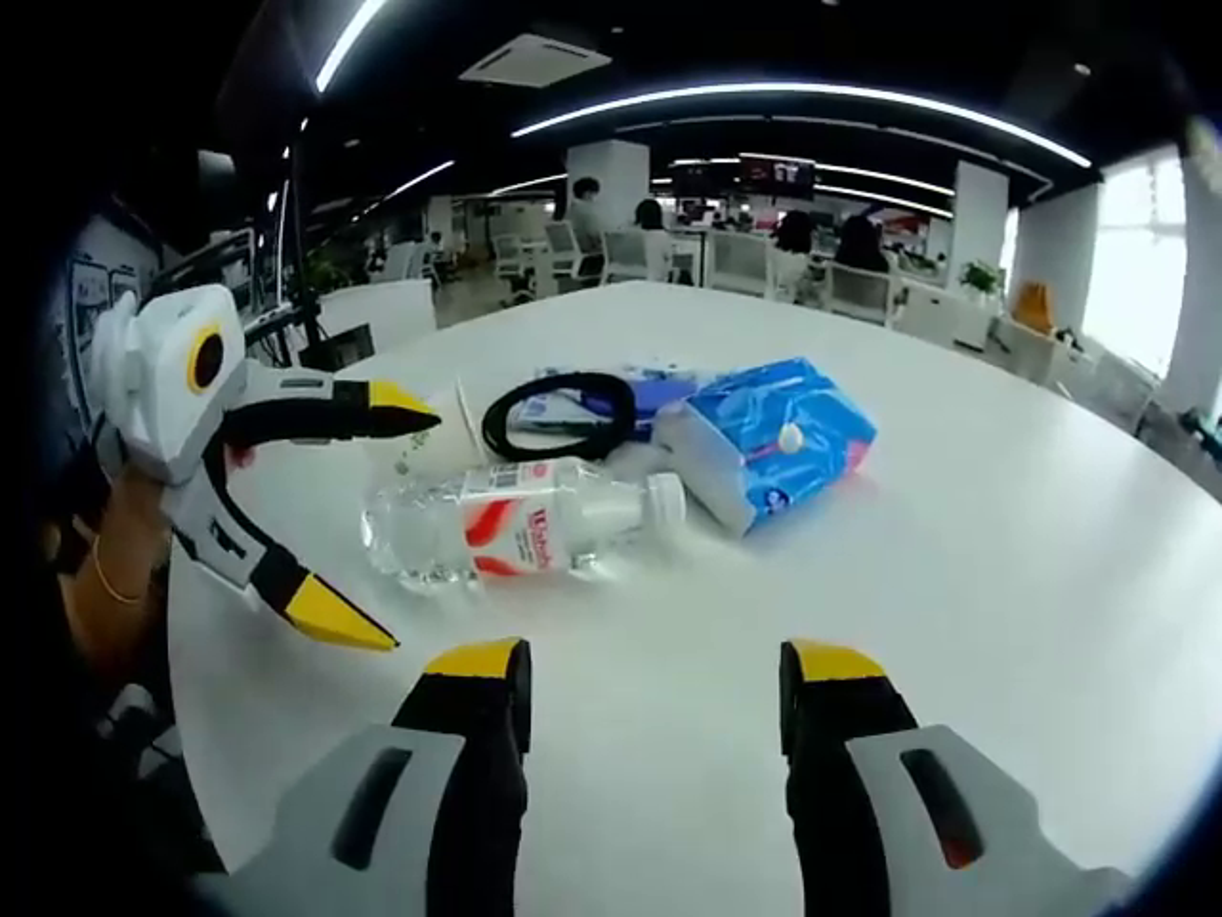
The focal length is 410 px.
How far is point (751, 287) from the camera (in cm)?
248.9
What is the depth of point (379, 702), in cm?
14.5
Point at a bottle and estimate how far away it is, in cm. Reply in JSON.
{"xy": [531, 516], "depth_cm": 20.1}
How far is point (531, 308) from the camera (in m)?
0.83
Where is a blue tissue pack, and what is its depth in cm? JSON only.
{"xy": [770, 434], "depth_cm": 24.6}
